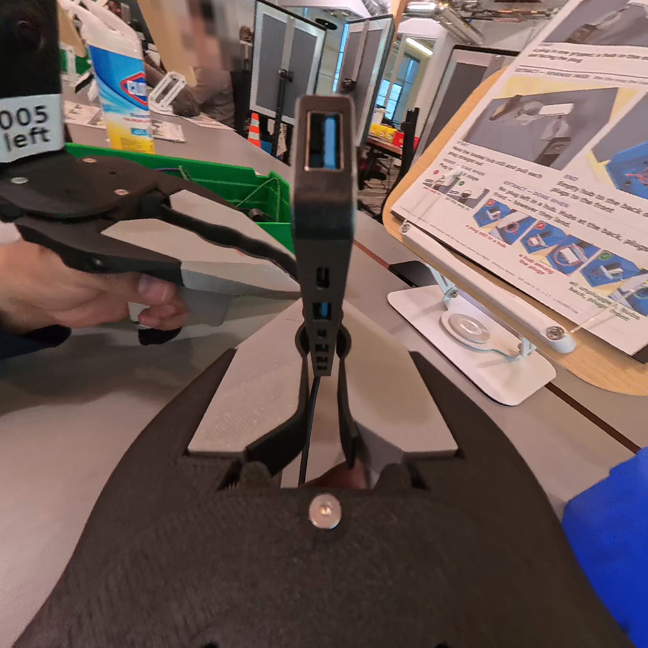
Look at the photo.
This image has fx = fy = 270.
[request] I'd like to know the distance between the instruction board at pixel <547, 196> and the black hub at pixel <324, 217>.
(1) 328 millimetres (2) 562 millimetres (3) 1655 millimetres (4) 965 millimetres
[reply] (1)
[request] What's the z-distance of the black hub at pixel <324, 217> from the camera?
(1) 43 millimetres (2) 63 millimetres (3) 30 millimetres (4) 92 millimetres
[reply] (1)
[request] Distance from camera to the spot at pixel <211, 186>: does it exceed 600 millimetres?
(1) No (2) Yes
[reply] (1)
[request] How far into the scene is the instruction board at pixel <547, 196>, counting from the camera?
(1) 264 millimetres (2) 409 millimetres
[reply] (1)
